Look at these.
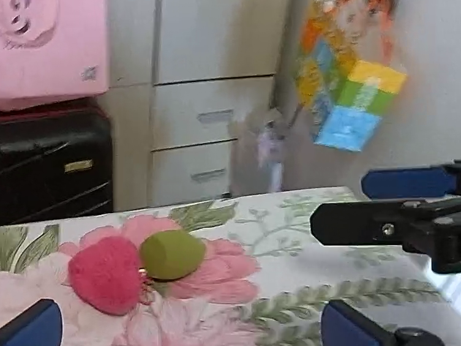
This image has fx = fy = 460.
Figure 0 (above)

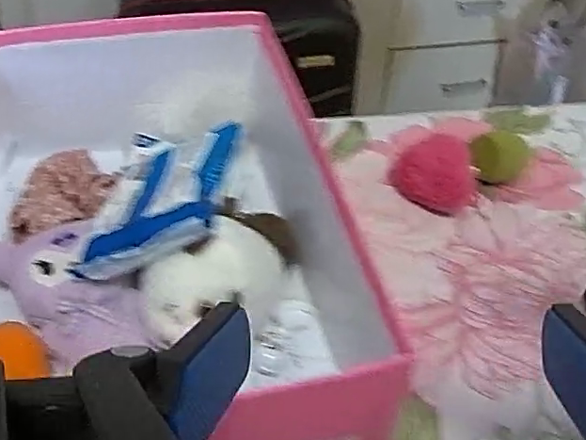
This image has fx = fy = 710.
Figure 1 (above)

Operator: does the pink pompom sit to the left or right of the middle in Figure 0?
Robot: Left.
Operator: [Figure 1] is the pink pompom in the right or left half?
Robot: Right.
